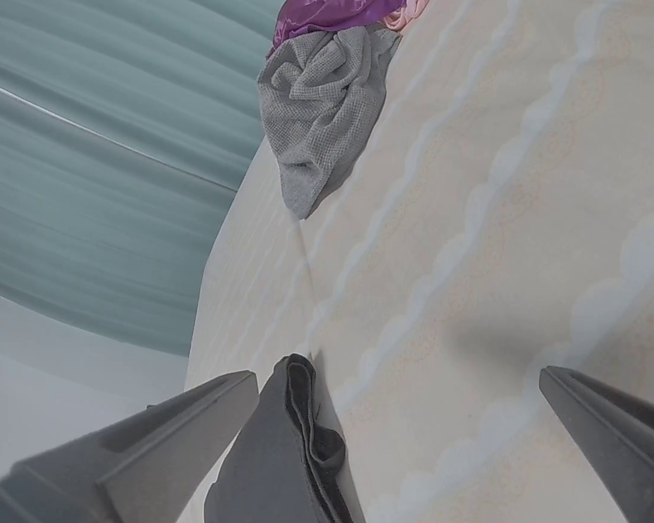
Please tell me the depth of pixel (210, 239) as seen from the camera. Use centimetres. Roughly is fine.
189
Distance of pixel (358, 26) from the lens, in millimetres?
295
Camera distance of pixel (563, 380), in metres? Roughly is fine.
0.07
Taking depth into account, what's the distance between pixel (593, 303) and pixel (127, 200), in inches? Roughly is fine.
80
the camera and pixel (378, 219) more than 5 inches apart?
Yes.
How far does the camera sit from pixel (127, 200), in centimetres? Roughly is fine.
165
